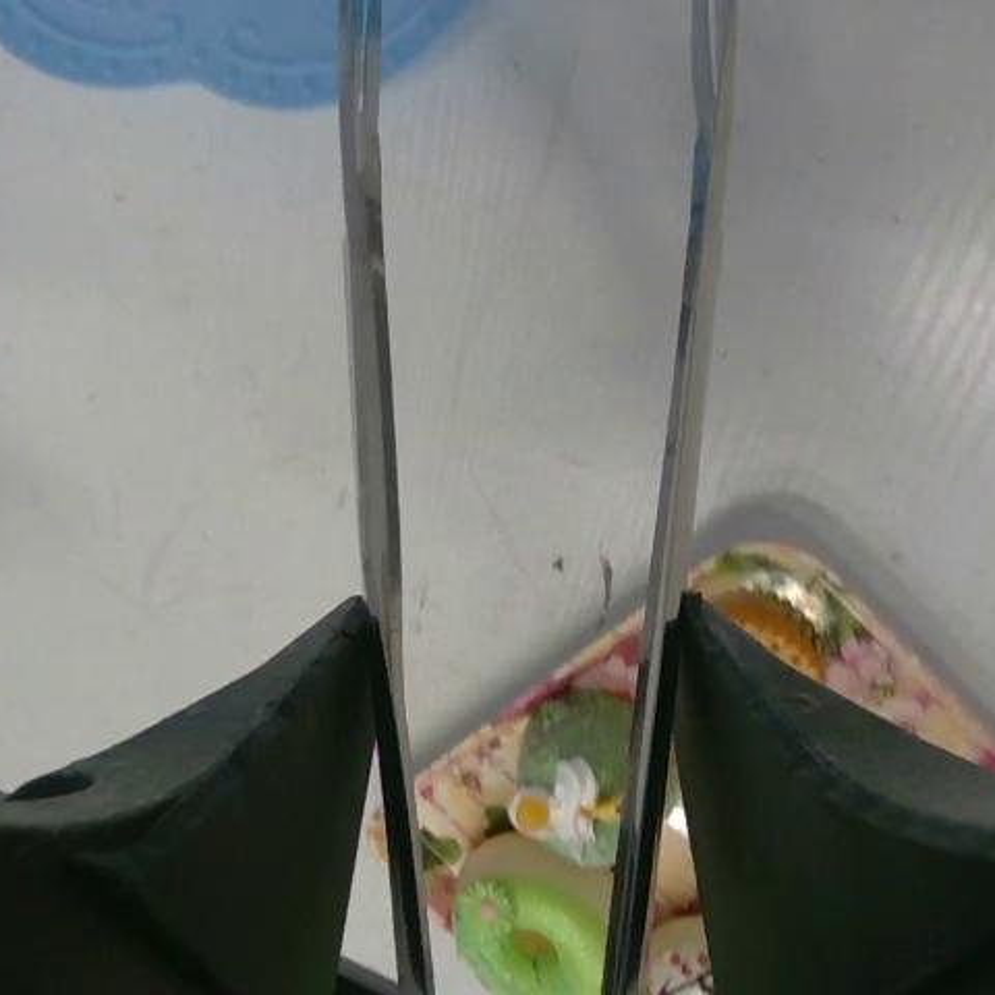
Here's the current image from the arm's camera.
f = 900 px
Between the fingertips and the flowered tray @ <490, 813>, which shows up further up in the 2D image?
the fingertips
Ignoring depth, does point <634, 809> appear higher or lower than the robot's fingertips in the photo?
lower
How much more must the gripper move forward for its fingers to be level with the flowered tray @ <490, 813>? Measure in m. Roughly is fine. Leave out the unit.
0.04
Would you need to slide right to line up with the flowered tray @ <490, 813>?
no
